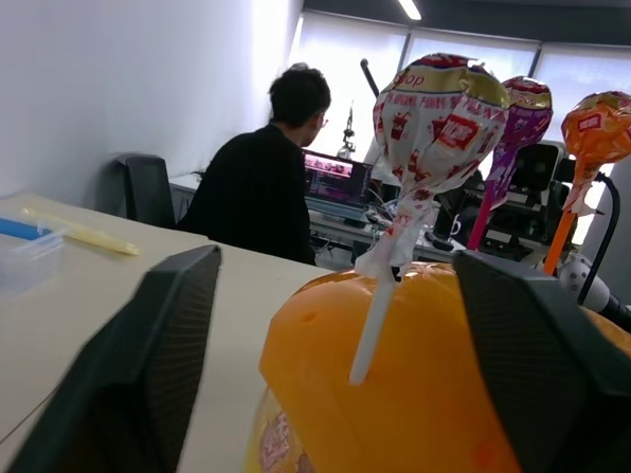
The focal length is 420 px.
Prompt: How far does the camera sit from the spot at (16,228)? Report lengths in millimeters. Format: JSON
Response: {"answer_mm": 557}

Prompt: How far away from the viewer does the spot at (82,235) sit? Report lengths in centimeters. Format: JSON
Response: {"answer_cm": 63.5}

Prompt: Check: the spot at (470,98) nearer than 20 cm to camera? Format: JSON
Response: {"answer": true}

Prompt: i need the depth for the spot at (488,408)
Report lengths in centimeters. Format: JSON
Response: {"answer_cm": 8.9}

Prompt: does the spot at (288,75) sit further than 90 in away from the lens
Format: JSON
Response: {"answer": false}

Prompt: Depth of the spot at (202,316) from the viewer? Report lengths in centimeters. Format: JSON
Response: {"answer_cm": 8.5}

